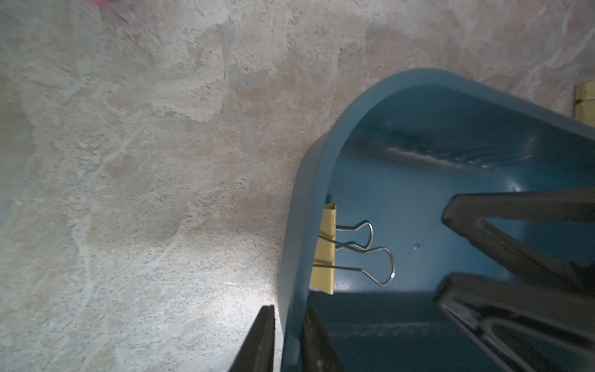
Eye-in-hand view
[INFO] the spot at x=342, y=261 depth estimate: 0.148 metres
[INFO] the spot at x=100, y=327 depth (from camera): 0.116 metres
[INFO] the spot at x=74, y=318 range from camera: 0.112 metres
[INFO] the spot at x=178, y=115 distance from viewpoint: 0.112 metres
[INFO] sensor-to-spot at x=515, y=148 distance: 0.146 metres
